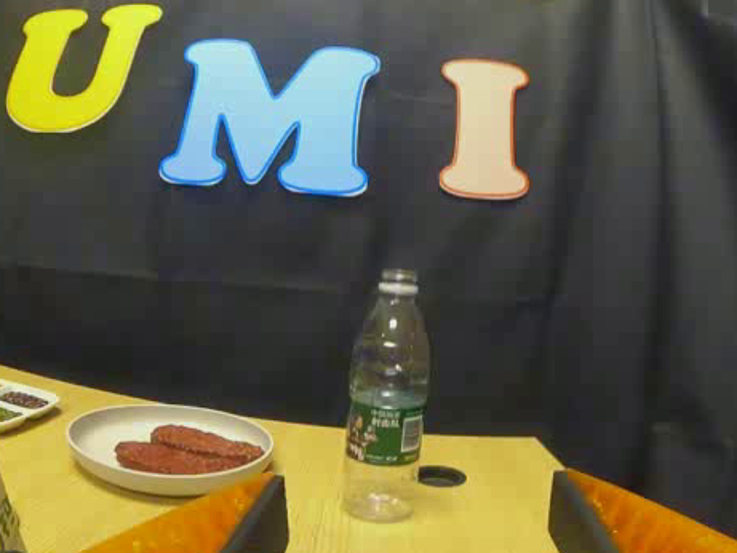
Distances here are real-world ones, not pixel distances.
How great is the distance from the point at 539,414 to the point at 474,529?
1.686 feet

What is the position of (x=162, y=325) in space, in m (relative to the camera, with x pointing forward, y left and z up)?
(0.799, 0.334, -0.089)

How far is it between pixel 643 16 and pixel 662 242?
558 millimetres

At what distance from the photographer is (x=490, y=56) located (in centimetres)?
86.9

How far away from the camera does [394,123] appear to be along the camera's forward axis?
2.773ft

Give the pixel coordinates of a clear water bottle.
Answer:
(386,398)

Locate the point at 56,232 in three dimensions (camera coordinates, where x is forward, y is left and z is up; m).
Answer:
(0.791, 0.542, 0.086)

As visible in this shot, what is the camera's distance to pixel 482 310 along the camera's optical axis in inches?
33.12

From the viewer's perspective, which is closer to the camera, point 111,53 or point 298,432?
point 298,432

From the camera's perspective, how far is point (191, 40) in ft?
2.714

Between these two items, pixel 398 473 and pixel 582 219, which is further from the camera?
pixel 582 219

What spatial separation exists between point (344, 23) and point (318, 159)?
12.14 inches

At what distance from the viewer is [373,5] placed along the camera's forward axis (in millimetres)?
856

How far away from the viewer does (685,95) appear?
789 mm

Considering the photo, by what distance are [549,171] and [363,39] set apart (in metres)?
0.430

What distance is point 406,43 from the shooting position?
857 millimetres

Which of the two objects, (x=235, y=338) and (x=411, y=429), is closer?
(x=411, y=429)

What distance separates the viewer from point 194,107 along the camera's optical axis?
2.702 ft
